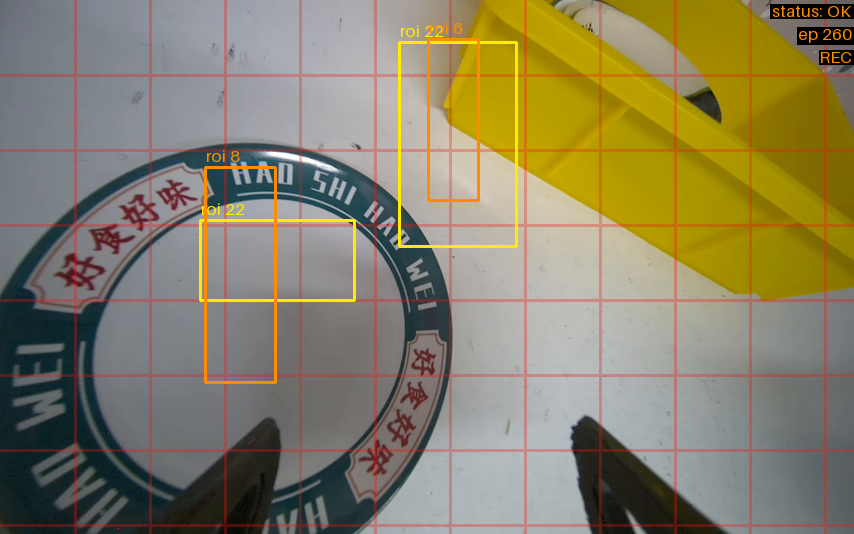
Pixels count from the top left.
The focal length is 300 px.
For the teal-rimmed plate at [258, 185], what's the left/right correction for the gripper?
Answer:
Left: 0.090 m.
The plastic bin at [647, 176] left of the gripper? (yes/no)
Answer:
No.
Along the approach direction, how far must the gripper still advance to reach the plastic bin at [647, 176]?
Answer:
0.159 m.
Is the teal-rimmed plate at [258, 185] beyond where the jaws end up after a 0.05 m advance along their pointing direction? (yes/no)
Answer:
Yes.
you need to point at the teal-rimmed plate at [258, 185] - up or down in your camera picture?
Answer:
Up.
